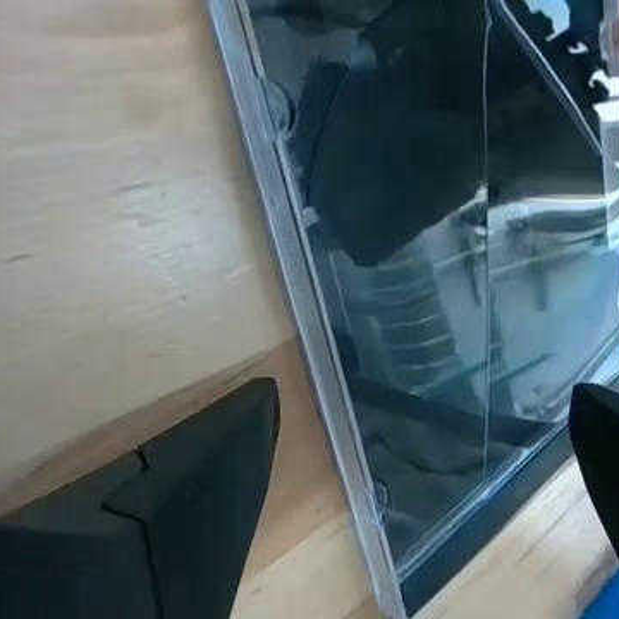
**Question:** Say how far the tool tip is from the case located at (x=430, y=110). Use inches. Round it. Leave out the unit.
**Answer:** 3

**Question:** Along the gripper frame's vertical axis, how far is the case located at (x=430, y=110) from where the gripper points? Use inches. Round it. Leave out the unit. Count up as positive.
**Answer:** 2

